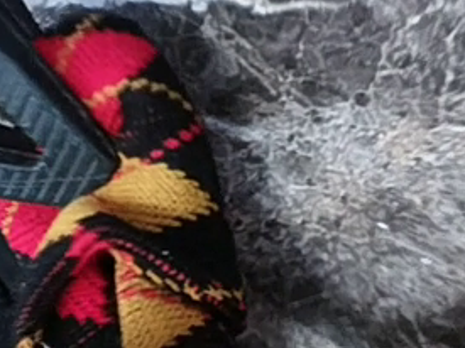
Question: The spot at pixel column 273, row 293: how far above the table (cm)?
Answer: Around 0.0 cm

